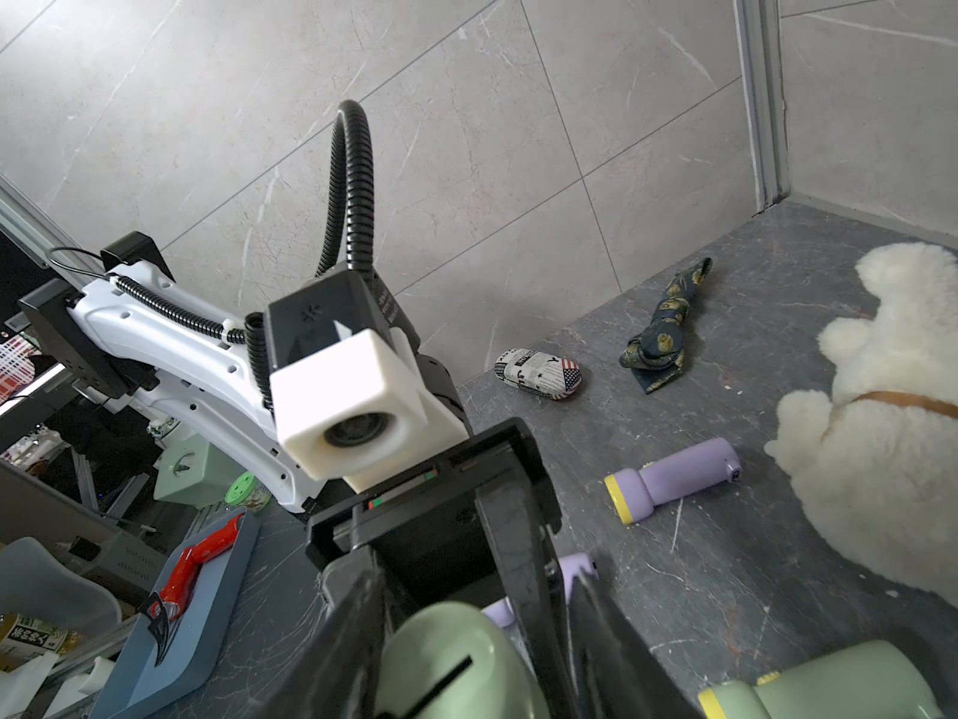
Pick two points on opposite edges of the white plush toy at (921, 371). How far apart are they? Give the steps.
Actual size ≈ 23.1 cm
Endpoints: (921, 243), (921, 588)
Size in the image = 588 − 243 = 345 px
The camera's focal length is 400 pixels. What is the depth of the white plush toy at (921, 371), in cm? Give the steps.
Distance from the camera = focal length × actual size ÷ size in the image = 400 × 23.1 ÷ 345 = 26.8 cm
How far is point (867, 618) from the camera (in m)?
0.278
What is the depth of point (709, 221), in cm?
71.5
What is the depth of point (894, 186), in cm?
49.7
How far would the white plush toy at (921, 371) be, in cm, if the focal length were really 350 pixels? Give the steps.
Distance from the camera = focal length × actual size ÷ size in the image = 350 × 23.1 ÷ 345 = 23.4 cm
